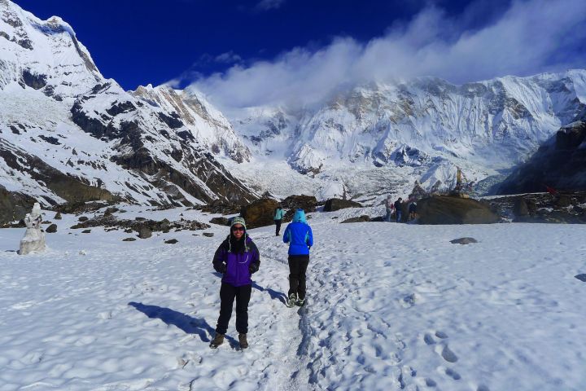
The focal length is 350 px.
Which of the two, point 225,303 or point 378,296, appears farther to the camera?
point 378,296

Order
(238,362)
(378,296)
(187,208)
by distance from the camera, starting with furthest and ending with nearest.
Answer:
(187,208) > (378,296) > (238,362)

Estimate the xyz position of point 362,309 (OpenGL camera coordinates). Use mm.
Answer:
(2020, -3295, -10039)

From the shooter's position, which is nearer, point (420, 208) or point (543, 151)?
point (420, 208)

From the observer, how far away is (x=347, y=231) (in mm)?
26922

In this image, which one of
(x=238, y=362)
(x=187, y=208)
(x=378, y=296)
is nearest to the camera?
(x=238, y=362)

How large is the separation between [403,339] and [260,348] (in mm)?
3486

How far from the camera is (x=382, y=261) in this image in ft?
48.8

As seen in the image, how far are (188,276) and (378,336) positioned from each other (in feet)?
29.9

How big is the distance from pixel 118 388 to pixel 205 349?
236 centimetres

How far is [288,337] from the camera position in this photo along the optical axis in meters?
9.44

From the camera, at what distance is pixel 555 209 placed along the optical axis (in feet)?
97.1

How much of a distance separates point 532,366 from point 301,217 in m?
7.29

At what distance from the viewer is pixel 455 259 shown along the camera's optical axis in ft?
46.7

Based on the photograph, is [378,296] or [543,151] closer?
[378,296]

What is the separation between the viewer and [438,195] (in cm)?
3172

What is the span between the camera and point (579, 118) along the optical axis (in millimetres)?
78125

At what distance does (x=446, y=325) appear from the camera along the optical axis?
8.13 m

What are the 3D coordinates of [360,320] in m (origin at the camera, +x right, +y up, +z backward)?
(1.81, -3.36, -9.31)

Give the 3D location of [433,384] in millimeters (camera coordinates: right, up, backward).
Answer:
(2553, -3426, -6289)

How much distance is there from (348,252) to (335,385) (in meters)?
11.4

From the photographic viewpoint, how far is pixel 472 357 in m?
6.75

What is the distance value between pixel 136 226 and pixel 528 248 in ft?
127
